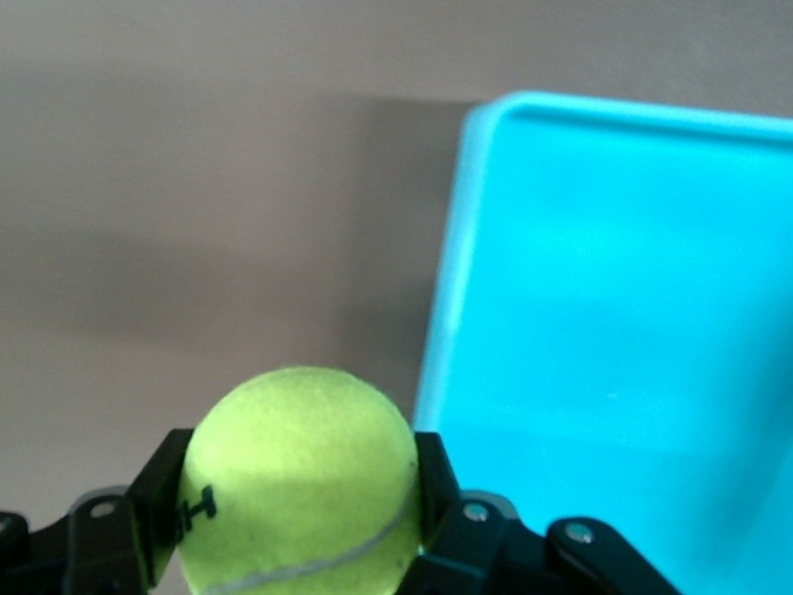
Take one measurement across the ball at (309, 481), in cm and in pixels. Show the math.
Physical size ~ 5.5 cm
Opposite edges: (181, 481), (417, 481)
Apparent size = 417 - 181 = 236 px
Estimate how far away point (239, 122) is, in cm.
28.4
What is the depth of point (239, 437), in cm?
12.3
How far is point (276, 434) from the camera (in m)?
0.12
